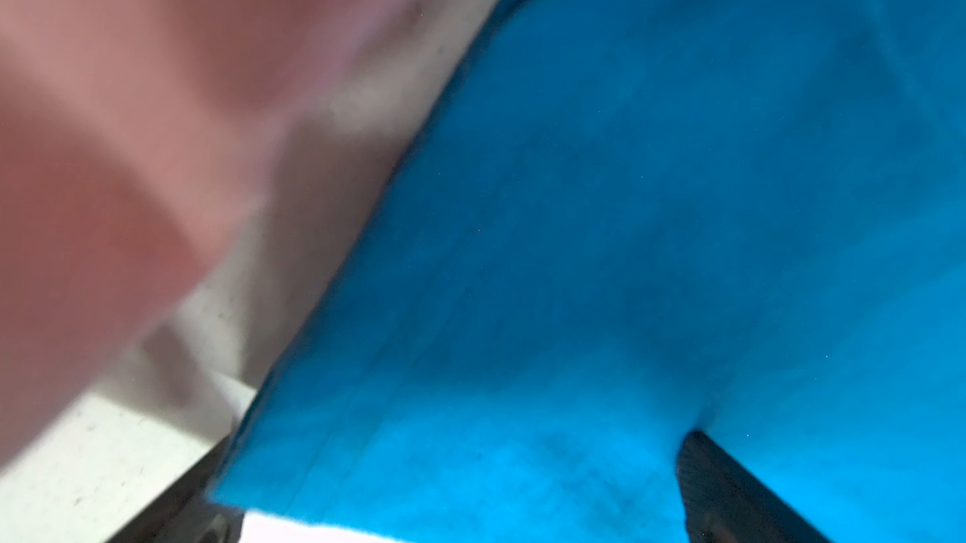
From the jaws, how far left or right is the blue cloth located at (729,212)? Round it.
Right by 4 centimeters
